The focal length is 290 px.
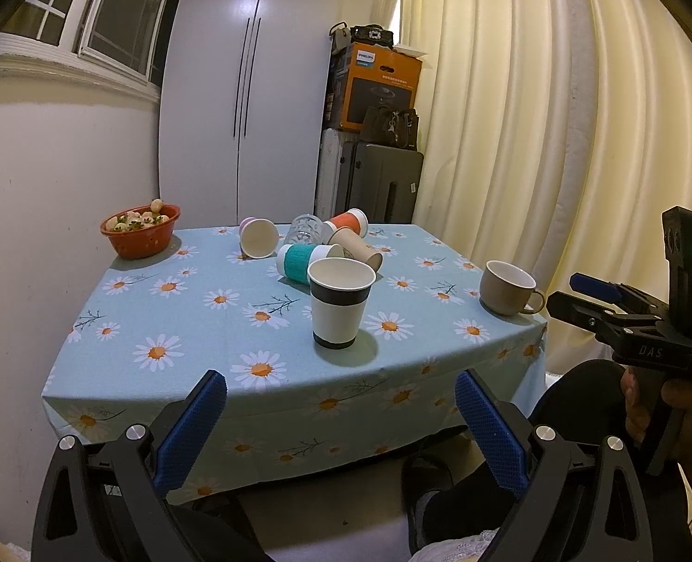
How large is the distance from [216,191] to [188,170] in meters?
0.224

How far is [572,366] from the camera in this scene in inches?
30.97

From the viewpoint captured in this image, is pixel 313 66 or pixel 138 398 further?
pixel 313 66

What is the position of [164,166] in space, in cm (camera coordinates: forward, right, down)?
(135.4, -106.9, -69.0)

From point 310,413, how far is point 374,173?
1.253 metres

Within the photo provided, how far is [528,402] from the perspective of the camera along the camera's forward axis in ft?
1.418

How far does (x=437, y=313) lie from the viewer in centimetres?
42.9

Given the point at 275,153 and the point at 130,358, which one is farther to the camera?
the point at 275,153

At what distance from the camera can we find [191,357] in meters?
0.283

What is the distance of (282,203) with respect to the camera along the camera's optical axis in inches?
69.43

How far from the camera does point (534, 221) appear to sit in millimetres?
861

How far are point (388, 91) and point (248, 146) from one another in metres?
0.864

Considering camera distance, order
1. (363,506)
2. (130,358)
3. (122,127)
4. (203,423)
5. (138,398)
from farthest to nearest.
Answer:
(122,127) → (363,506) → (130,358) → (138,398) → (203,423)

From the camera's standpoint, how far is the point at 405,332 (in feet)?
1.246

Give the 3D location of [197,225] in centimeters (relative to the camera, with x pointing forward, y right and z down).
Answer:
(161.2, -92.8, -35.6)

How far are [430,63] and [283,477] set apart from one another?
1.837 m

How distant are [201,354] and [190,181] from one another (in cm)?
156.0

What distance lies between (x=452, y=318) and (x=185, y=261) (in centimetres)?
48.1

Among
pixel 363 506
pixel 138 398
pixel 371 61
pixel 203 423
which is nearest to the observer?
pixel 203 423

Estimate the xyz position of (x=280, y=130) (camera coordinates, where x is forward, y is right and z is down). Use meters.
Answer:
(1.519, -0.390, -0.908)

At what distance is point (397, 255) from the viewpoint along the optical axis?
615 mm

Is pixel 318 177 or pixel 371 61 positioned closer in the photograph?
pixel 371 61

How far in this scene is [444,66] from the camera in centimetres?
109.7
